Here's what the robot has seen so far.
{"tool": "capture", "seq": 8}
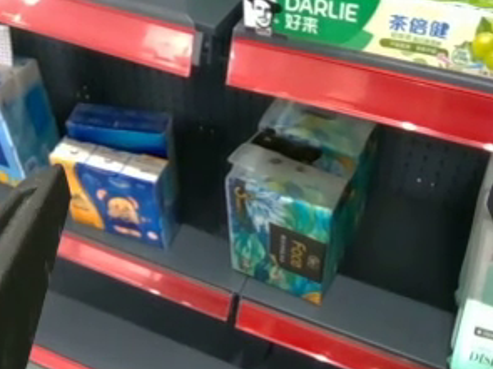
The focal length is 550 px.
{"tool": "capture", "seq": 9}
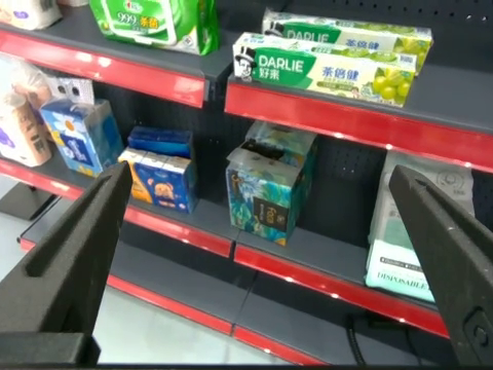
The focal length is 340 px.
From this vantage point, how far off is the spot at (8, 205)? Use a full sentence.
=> Looking through the camera, the spot at (8, 205) is about 119 cm away.
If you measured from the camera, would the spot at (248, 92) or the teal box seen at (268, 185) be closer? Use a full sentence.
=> Depth-wise, of the spot at (248, 92) and the teal box seen at (268, 185), the nearer is the spot at (248, 92).
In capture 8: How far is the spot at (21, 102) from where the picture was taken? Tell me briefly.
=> The spot at (21, 102) sits 71 cm from the camera.
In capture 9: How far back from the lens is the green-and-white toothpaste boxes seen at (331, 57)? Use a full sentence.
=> The camera is separated from the green-and-white toothpaste boxes seen at (331, 57) by 39 cm.
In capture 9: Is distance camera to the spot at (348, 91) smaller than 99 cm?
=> yes
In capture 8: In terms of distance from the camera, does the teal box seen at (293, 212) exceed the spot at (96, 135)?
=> no
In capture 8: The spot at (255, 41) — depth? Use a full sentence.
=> The spot at (255, 41) appears at a camera distance of 43 cm.
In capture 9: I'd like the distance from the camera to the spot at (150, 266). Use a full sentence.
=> Measured from the camera, the spot at (150, 266) is 95 cm away.
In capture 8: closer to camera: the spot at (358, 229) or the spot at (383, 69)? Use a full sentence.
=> Between the spot at (358, 229) and the spot at (383, 69), the one closer to the camera is the spot at (383, 69).
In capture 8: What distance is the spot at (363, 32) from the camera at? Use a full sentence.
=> The camera is separated from the spot at (363, 32) by 41 cm.
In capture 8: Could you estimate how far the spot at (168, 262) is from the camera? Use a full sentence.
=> The spot at (168, 262) has a depth from the camera of 70 cm.
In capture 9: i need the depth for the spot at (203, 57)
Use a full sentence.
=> The spot at (203, 57) appears at a camera distance of 47 cm.
